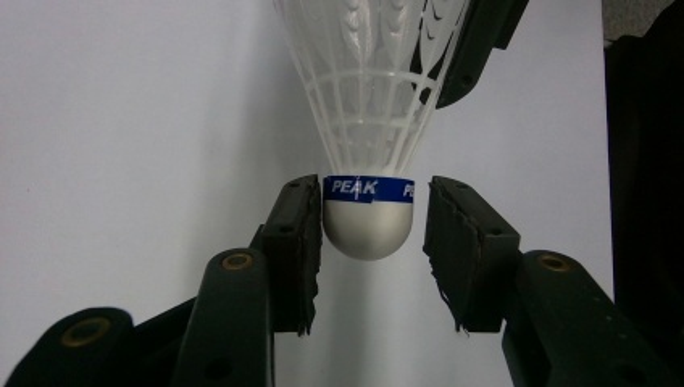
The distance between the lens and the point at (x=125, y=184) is 200mm.
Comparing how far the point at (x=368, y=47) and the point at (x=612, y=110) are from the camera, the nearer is the point at (x=368, y=47).
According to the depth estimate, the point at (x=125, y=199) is 198mm from the camera.
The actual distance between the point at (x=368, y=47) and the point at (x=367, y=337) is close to 144mm.
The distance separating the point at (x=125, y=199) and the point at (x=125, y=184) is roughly 8mm.
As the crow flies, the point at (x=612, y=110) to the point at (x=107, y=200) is 308mm.
